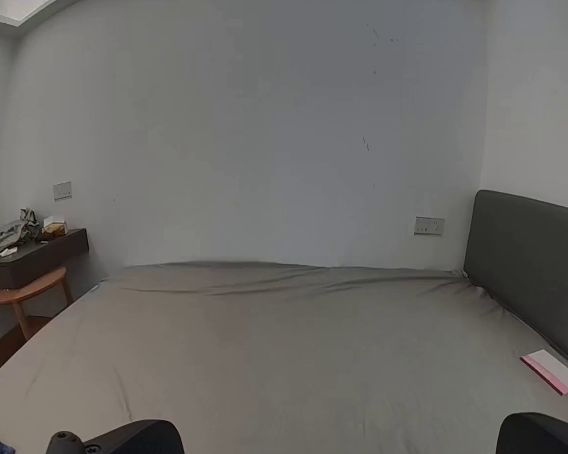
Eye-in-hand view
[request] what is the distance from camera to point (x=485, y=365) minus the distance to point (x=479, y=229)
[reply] Close to -0.64 meters.
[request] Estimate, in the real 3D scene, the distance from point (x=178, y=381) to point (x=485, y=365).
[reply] 0.87 meters or so.
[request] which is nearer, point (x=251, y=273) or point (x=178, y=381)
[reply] Point (x=178, y=381) is closer to the camera.
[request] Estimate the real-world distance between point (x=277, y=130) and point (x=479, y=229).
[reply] 1.16 meters or so.
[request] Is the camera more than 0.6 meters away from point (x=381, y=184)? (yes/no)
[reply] Yes
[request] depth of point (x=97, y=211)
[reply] I'd say 1.48 meters.
